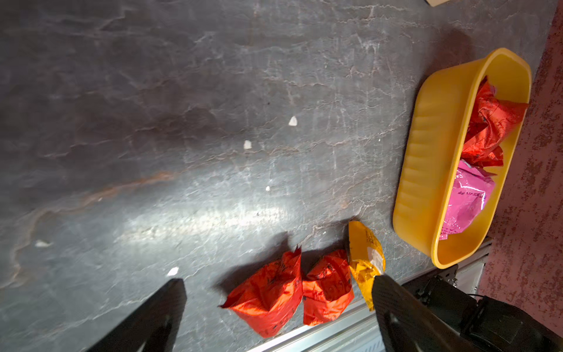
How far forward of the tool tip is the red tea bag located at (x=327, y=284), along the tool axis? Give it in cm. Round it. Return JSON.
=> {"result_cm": 8}
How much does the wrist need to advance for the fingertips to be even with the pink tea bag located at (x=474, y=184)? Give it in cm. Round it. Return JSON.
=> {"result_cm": 13}
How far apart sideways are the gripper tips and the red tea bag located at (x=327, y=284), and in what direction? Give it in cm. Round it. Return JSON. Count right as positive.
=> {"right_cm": 5}
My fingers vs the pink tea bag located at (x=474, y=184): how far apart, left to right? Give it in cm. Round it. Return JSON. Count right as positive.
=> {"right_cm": 21}
